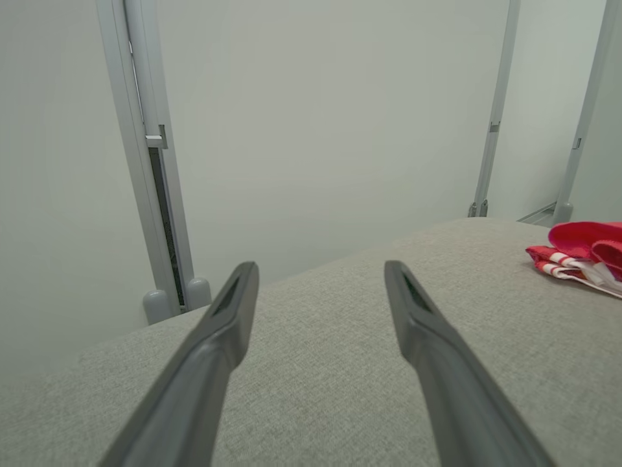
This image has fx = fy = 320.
The z-distance from the camera to the spot at x=420, y=269 is 33.2 centimeters.
A string stretched from the spot at x=420, y=269 to the spot at x=262, y=445 would measure 24.0 centimeters.
The depth of the spot at x=262, y=445 is 14.7 centimeters.
Weighing the spot at x=294, y=432 against the spot at x=576, y=23 for camera distance, the nearer is the spot at x=294, y=432.
The spot at x=576, y=23 and the spot at x=483, y=390 are 168.2 centimeters apart.
Along the camera's viewing axis, the spot at x=483, y=390 is 6.1 centimeters out.
The spot at x=103, y=433 is at a depth of 16.0 centimeters.
